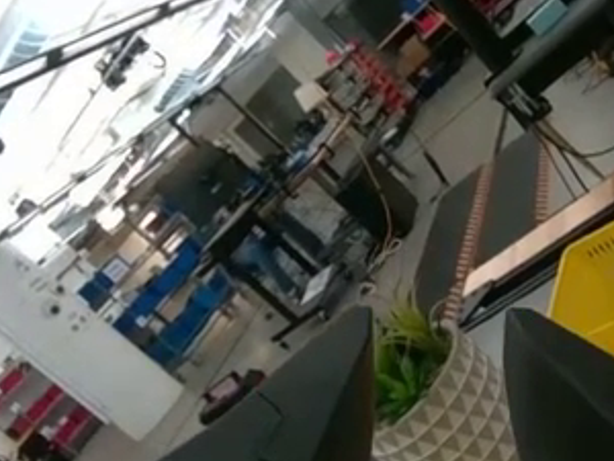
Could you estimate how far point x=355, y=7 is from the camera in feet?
I'd say 15.8 feet.
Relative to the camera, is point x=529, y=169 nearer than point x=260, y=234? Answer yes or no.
Yes
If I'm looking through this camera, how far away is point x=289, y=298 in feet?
Somewhere near 13.4 feet.
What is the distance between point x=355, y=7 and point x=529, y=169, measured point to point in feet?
Roughly 7.1 feet.
